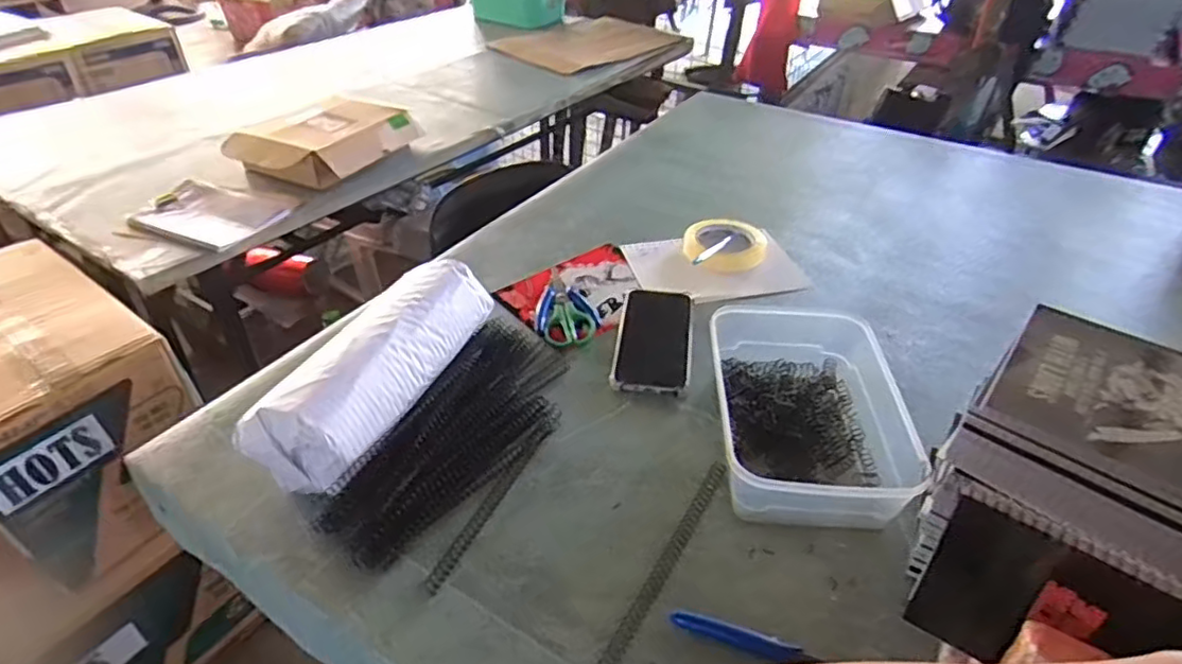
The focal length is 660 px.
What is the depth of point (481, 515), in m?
0.559
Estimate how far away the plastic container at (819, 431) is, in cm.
60.6
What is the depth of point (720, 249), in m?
0.851
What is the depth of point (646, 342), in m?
0.719
